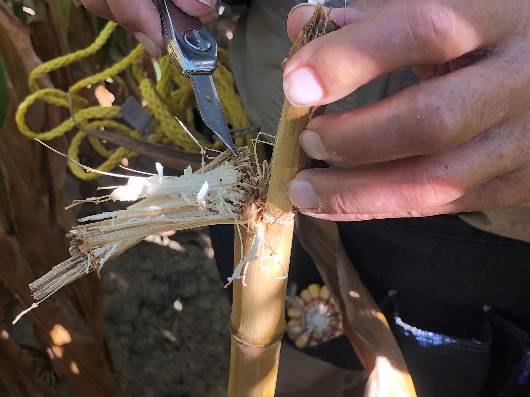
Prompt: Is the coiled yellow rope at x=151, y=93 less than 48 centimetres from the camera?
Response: Yes.

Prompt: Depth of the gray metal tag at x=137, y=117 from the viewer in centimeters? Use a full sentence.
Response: The camera is separated from the gray metal tag at x=137, y=117 by 34.7 centimetres.

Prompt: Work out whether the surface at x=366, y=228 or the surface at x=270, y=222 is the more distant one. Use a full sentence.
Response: Of the surface at x=366, y=228 and the surface at x=270, y=222, the one with the larger depth is the surface at x=366, y=228.

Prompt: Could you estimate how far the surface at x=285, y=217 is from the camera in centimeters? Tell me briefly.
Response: The camera depth at the surface at x=285, y=217 is 21.2 centimetres.

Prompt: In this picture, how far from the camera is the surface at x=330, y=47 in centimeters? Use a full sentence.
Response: Along the camera's viewing axis, the surface at x=330, y=47 is 17.0 centimetres out.

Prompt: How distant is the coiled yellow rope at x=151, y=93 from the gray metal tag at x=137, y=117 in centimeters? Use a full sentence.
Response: The vector from the gray metal tag at x=137, y=117 to the coiled yellow rope at x=151, y=93 has a length of 2.3 centimetres.

